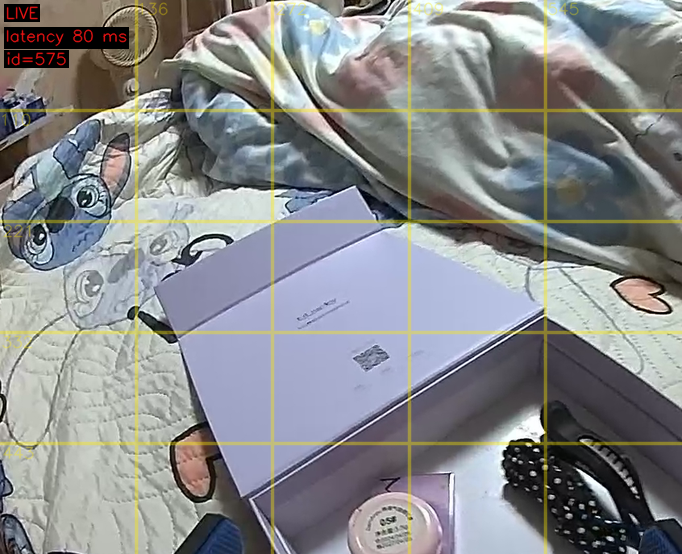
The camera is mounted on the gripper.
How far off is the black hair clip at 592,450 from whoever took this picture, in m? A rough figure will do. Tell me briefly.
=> About 0.24 meters from the camera.
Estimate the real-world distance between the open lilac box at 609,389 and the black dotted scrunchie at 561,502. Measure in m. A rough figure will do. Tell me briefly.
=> Roughly 0.08 meters.
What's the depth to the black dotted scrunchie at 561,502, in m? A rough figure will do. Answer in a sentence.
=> It's roughly 0.23 meters from the lens.
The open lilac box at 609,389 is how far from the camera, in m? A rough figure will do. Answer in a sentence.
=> It's about 0.27 meters away.
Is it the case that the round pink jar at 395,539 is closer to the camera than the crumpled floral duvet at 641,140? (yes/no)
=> yes
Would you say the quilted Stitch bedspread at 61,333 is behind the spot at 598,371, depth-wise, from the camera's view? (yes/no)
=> yes
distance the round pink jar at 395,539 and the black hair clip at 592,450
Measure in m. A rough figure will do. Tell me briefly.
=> Estimated: 0.12 meters.
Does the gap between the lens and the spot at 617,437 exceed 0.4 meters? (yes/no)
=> no
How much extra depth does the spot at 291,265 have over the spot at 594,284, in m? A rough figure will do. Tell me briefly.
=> Something like 0.07 meters.
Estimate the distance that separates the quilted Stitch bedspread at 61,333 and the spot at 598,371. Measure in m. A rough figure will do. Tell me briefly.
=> roughly 0.49 meters
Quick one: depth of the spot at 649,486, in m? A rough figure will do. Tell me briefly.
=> Maybe 0.24 meters.
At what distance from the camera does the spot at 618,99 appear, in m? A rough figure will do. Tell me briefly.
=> Estimated at 0.41 meters.
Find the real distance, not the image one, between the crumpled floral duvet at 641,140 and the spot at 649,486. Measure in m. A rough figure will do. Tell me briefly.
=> About 0.32 meters, straight-line.
